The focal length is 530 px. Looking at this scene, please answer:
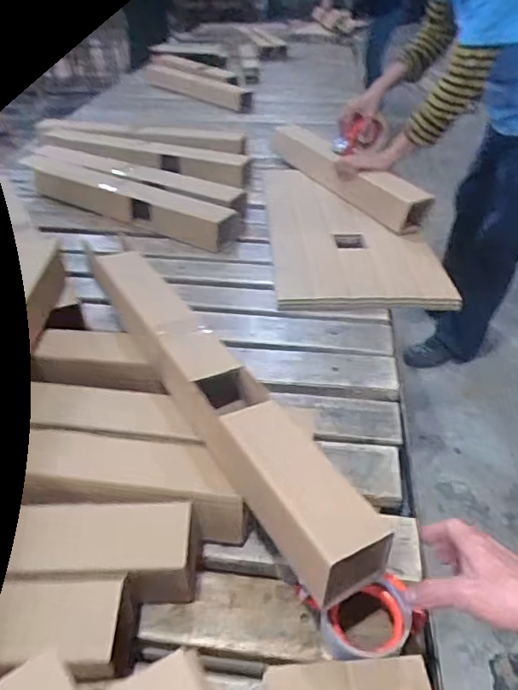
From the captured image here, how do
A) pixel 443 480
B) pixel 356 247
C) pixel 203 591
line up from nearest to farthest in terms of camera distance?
pixel 203 591 < pixel 356 247 < pixel 443 480

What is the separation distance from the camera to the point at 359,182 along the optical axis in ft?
4.258

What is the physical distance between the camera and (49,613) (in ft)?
1.580

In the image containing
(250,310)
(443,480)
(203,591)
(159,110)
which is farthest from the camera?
(159,110)

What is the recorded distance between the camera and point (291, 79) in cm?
237.5

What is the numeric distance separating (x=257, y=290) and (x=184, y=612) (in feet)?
2.066

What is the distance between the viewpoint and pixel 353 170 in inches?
51.43

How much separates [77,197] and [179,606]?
3.489 feet

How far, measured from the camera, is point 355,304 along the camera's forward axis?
3.197 feet

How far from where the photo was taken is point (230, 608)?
0.552 meters

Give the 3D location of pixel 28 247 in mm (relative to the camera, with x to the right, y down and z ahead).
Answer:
(-476, -202, 1094)

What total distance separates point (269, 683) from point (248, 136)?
1629mm

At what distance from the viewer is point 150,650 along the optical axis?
1.746 ft

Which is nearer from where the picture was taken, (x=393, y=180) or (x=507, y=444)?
(x=393, y=180)

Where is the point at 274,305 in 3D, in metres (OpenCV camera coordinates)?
(0.030, -0.074, 0.995)

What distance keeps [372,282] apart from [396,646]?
2.762ft

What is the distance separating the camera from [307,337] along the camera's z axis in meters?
0.920

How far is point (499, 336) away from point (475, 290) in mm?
245

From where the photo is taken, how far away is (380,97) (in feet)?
4.460

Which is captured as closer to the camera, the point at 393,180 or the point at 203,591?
the point at 203,591

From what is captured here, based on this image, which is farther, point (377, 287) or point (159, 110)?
point (159, 110)

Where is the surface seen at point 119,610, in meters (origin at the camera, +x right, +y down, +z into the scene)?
(-0.130, 0.248, 0.496)

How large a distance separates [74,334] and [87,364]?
55 millimetres
